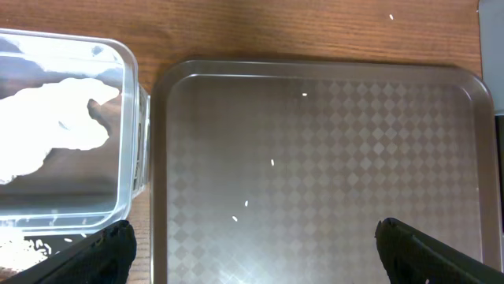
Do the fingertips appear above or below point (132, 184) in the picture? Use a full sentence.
The fingertips appear below point (132, 184) in the picture.
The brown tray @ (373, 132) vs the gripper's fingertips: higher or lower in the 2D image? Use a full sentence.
The brown tray @ (373, 132) is higher in the 2D image.
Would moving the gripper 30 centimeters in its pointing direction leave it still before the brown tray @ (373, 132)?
No
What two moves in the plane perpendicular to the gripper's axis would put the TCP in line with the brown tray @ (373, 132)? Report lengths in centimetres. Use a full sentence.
The gripper should go 14.4 centimeters to the right and 5.3 centimeters down.
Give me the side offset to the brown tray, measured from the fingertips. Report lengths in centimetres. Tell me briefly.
14.4 centimeters to the right, approximately.
